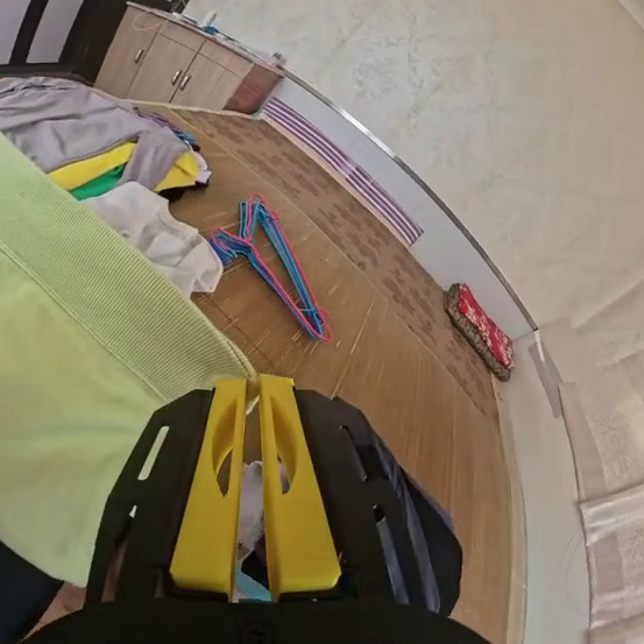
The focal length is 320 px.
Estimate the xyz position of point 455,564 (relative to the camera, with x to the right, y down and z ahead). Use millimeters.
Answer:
(291, 452, 504)

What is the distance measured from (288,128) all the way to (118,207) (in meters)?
2.198

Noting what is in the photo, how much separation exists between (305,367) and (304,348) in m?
0.060

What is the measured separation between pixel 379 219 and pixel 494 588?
92.65 inches

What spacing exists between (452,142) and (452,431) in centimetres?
202.5

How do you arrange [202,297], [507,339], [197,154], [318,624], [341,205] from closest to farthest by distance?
[318,624] < [202,297] < [197,154] < [341,205] < [507,339]

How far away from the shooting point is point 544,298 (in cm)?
238.0

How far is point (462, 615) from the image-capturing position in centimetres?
64.9

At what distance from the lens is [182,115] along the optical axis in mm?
1409

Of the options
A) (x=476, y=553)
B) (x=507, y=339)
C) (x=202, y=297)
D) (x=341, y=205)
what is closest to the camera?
(x=202, y=297)

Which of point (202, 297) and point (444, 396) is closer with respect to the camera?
point (202, 297)

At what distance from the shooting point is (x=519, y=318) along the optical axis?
2.489 metres

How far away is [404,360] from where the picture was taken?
48.76 inches

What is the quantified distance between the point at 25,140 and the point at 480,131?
2583 mm

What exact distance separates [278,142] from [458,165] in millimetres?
1279

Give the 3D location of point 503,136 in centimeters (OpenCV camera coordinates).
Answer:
(135.0, -136.5, 203.8)

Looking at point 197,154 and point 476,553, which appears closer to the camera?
point 476,553

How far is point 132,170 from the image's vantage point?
65.2cm

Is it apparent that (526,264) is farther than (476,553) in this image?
Yes

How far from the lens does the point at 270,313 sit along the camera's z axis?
823mm

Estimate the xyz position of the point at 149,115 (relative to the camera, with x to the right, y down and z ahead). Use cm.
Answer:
(-57.1, -78.3, 96.3)

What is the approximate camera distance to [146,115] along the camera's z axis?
945 millimetres

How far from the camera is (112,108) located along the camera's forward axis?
817 millimetres
